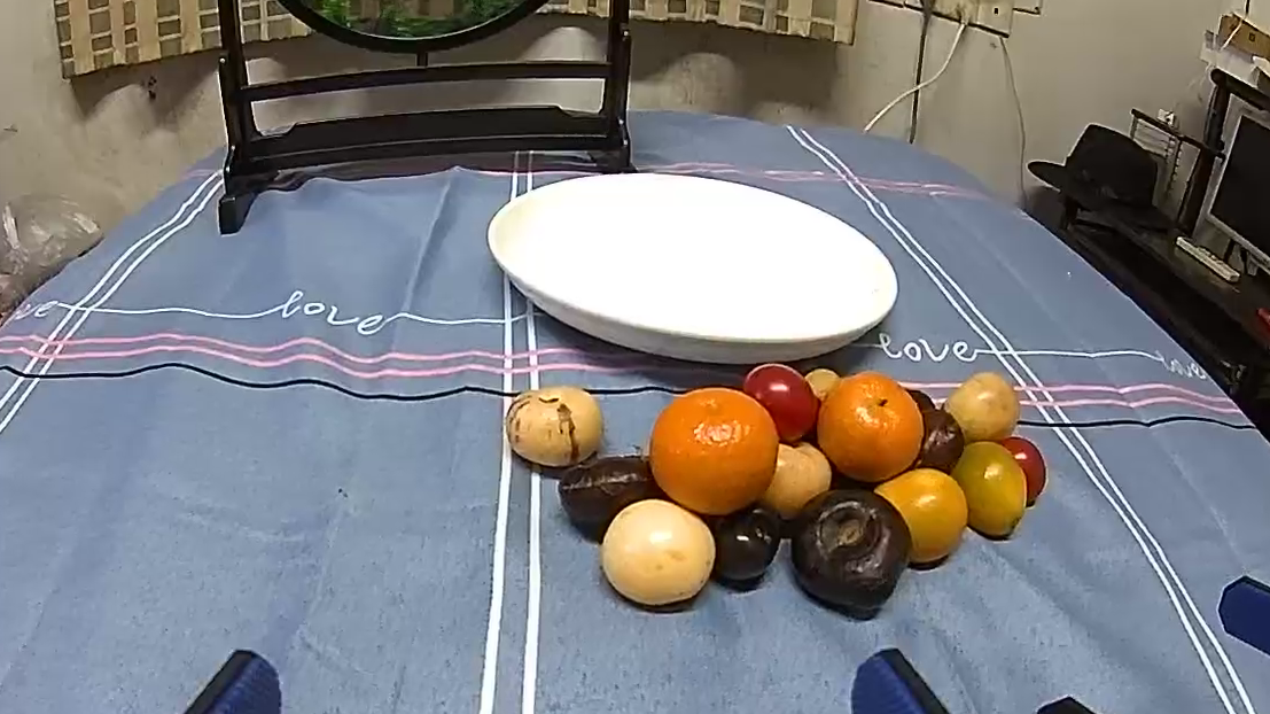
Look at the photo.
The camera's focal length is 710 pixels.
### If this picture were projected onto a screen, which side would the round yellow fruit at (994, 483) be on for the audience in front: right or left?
right

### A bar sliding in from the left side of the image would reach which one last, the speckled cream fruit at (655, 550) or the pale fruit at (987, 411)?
the pale fruit

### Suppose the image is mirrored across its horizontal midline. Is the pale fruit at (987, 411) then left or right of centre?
right

